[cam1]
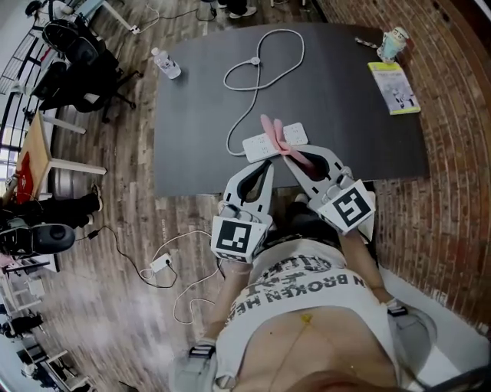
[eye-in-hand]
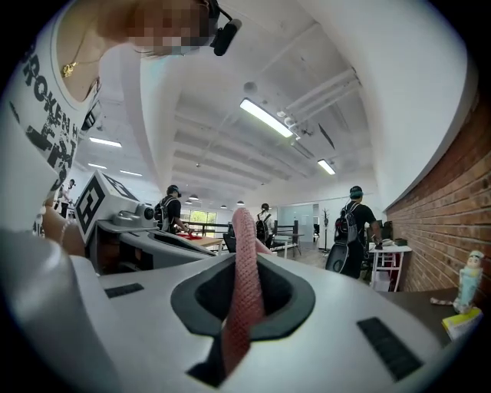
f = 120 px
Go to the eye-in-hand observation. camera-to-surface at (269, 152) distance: 3.7 m
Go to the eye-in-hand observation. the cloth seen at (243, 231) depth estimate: 0.1 m
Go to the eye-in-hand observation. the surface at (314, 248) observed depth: 4.6 m
